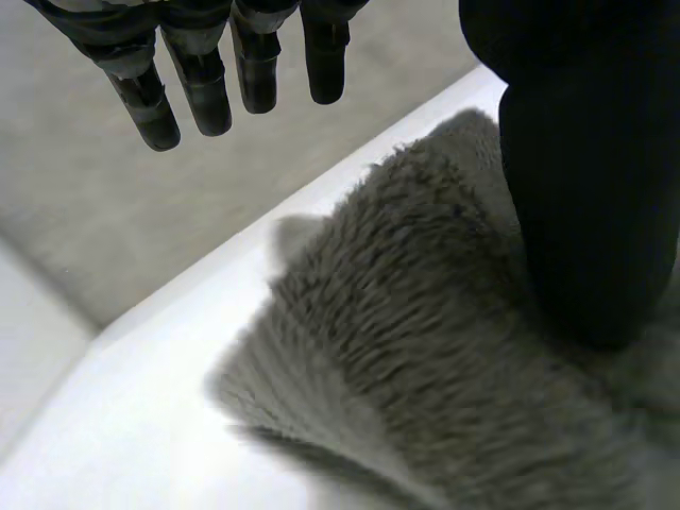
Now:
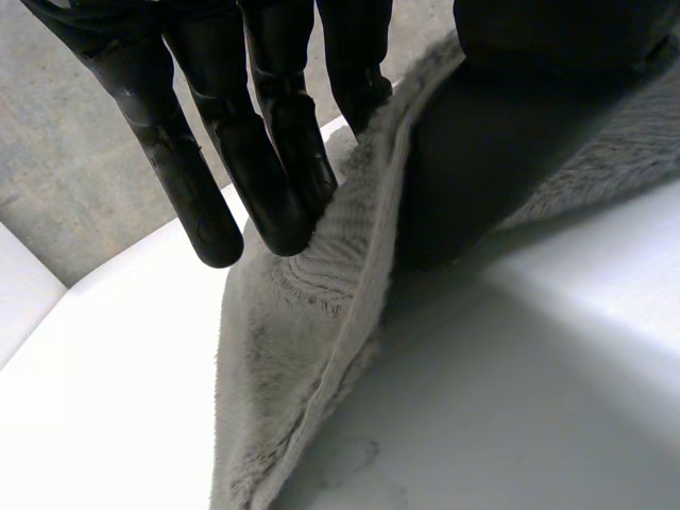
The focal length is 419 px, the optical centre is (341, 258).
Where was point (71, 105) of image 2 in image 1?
[92, 168]
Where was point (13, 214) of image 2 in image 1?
[45, 269]
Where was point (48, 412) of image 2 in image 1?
[53, 492]
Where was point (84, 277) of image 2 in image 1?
[110, 325]
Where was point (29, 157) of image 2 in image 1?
[57, 218]
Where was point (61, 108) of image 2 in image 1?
[83, 172]
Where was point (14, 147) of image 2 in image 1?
[44, 209]
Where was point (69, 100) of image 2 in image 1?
[90, 164]
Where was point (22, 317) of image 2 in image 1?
[52, 371]
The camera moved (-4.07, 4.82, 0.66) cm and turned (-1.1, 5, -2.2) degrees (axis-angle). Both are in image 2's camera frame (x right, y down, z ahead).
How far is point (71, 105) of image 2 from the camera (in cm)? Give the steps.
In image 1: (92, 168)
Lens distortion: small
Corrected for the turn = (92, 168) rotated by (1.1, -5, 2.2) degrees = (42, 143)
Disparity in y = 143 − 105 = 38 px
Pixels from centre = 143 − 258 = -115 px
Depth = (focal length × move down − pixels from centre × move ahead) / disparity = (419 × 4.82 − (-115) × 0.66) / 38 = (2019.58 − (-75.9)) / 38 = 2095.48 / 38 = 55.1 cm
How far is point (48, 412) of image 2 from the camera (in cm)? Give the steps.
In image 1: (53, 492)
Lens distortion: small
Corrected for the turn = (53, 492) rotated by (1.1, -5, 2.2) degrees = (-10, 485)
Disparity in y = 485 − 412 = 73 px
Pixels from centre = 485 − 258 = 227 px
Depth = (focal length × move down − pixels from centre × move ahead) / disparity = (419 × 4.82 − 227 × 0.66) / 73 = (2019.58 − 149.82) / 73 = 1869.76 / 73 = 25.6 cm
